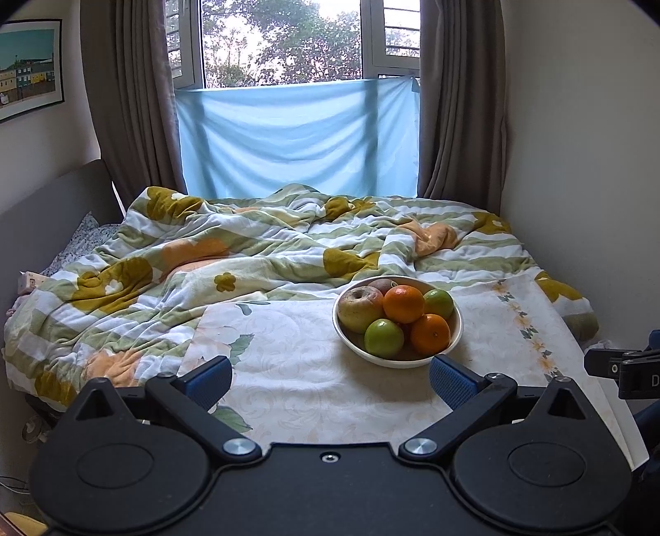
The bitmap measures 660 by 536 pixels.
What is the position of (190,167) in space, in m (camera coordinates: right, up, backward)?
(-0.773, 0.669, -1.483)

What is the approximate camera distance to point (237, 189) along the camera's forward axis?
1.59 metres

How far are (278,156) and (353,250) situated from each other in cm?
81.7

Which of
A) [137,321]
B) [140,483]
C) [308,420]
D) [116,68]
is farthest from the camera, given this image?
[116,68]

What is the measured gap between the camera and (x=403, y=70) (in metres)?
1.24

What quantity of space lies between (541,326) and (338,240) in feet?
2.49

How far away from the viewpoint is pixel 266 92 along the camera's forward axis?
130.0 centimetres

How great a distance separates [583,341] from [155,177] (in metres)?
1.86

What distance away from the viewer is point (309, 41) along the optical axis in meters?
1.18

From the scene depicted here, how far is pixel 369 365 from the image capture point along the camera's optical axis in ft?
1.34

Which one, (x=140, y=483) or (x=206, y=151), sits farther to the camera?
(x=206, y=151)

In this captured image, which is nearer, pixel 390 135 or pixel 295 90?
pixel 295 90

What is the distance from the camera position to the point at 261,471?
0.05m

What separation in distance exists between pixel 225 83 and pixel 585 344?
1.84m

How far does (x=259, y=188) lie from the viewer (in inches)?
62.76

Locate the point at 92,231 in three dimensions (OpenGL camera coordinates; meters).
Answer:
(-1.082, 0.257, -1.077)

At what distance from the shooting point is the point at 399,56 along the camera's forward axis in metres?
1.19

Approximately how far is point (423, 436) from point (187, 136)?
5.797ft

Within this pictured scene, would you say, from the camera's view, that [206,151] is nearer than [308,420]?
No

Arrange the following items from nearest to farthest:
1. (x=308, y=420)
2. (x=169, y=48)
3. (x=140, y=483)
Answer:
(x=140, y=483) < (x=308, y=420) < (x=169, y=48)

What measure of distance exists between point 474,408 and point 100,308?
1028mm

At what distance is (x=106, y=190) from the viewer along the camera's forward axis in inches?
49.76

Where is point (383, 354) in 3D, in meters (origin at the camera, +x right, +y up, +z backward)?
(0.068, -0.084, -0.384)
